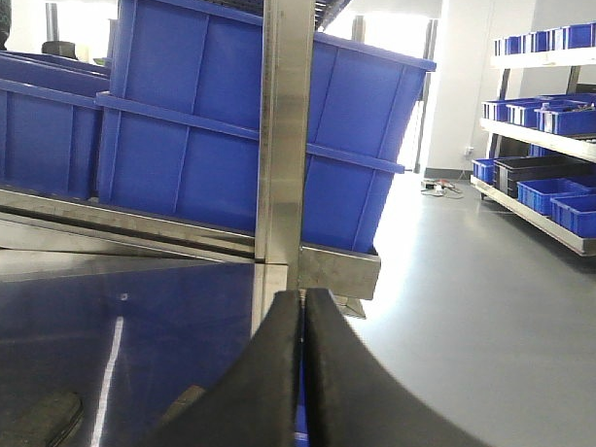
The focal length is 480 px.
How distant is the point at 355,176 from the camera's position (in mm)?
763

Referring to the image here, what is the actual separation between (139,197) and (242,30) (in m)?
0.302

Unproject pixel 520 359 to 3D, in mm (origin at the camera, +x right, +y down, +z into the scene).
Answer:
(814, 496, 1781)

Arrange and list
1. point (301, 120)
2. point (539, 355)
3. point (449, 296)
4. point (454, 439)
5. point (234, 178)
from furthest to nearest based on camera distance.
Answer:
point (449, 296), point (539, 355), point (234, 178), point (301, 120), point (454, 439)

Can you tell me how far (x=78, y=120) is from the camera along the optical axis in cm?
74.7

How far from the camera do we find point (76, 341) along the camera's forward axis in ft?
1.596

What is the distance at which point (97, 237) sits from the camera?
720 mm

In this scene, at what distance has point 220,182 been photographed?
0.746 m

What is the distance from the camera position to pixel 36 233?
719mm

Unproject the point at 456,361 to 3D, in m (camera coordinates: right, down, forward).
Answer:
(0.600, 0.525, 1.844)

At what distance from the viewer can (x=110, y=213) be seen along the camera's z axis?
727 millimetres

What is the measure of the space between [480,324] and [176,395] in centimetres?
183.6

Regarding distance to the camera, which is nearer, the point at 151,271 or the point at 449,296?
the point at 151,271

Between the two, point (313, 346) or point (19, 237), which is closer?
point (313, 346)

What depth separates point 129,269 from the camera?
0.674 metres

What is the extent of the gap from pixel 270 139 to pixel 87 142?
0.308m

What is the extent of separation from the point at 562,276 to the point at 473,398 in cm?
120.1

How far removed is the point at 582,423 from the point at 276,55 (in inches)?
58.85

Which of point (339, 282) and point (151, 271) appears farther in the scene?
point (339, 282)

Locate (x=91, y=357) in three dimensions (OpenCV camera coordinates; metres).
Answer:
(-0.195, 0.127, 0.465)

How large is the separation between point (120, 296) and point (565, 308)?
83.48 inches

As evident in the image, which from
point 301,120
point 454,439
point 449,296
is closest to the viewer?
point 454,439

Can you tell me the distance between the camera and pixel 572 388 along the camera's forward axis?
5.405ft
